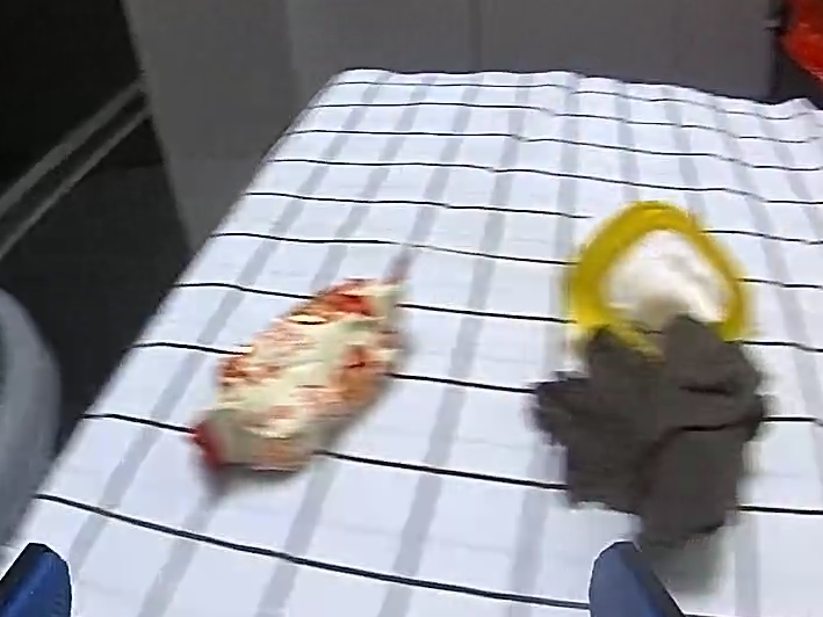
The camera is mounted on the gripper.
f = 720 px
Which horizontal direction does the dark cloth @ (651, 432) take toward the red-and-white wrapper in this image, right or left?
left

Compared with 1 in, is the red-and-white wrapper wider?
yes

